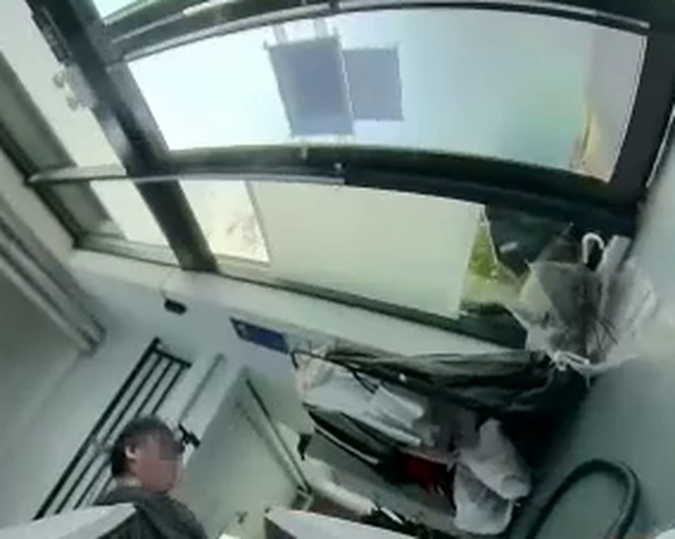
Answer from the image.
Which is at a greater distance from the camera, point (186, 1) or point (188, 252)? Point (188, 252)
